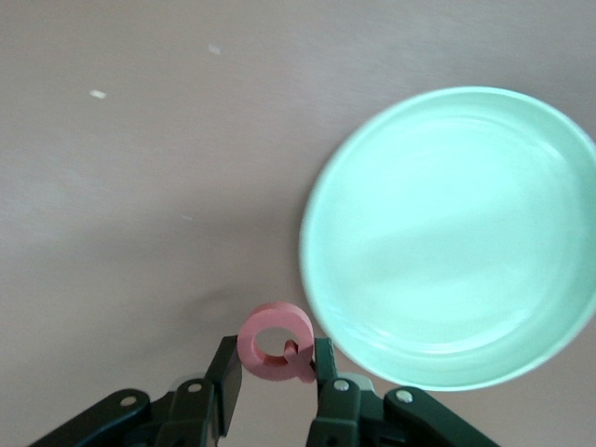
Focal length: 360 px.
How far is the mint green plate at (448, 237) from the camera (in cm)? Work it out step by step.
True span ≈ 19.7 cm
Opposite edges: (447, 89), (447, 389)
Apparent span = 389 - 89 = 300 px
Depth = focal length × true span / apparent span = 360 × 19.7 / 300 = 23.6 cm
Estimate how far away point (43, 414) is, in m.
0.278
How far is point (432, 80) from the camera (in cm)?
23.1
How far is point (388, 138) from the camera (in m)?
0.227
